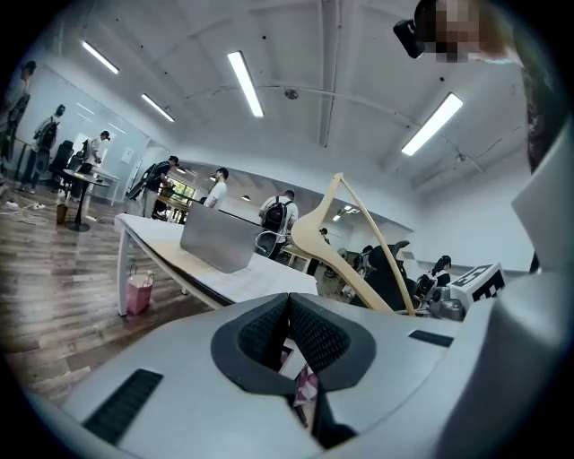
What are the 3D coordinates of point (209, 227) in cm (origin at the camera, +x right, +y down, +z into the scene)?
(-38.1, -0.7, 60.8)

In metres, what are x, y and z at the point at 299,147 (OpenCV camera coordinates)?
(0.319, -2.336, 3.551)

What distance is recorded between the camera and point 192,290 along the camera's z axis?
0.44 m

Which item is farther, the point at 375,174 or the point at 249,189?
the point at 249,189

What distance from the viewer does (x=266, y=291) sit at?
23.11 inches

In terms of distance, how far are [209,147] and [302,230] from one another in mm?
5579

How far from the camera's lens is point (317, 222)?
263 mm

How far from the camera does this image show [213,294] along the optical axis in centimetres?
41.4

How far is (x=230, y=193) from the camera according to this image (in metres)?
5.93

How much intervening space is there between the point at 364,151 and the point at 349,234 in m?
3.32

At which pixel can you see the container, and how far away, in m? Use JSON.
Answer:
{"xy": [221, 239], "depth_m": 0.606}

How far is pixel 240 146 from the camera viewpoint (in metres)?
3.84

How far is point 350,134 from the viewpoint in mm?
2796

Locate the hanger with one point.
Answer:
(317, 234)

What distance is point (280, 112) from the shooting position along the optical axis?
9.763ft

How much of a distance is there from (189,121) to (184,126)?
38.8 centimetres

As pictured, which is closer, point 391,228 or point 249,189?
point 391,228

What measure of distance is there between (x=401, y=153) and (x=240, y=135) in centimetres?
464.3
